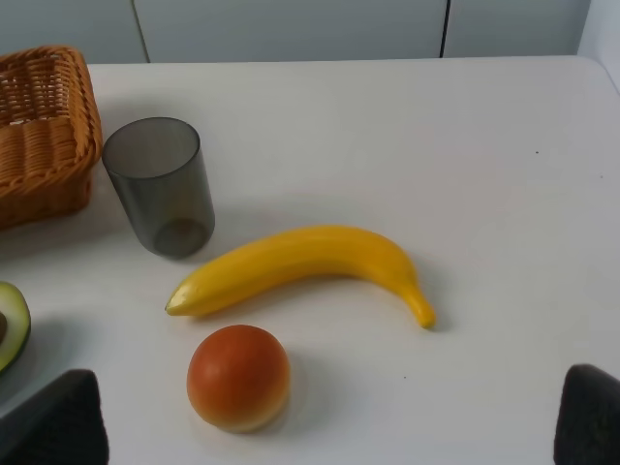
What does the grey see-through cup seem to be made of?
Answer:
It seems to be made of tinted clear plastic or glass.
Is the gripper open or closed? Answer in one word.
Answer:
Open
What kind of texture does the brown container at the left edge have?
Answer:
It has a woven, wicker-like texture.
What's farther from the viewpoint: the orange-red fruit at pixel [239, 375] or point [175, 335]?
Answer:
point [175, 335]
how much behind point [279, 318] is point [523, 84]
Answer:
~18.7 centimetres
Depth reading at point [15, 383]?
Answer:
~41.1 centimetres
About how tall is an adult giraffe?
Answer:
An adult giraffe is usually about 4.5 to 5.5 metres tall.
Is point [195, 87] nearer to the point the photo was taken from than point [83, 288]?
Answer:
nope
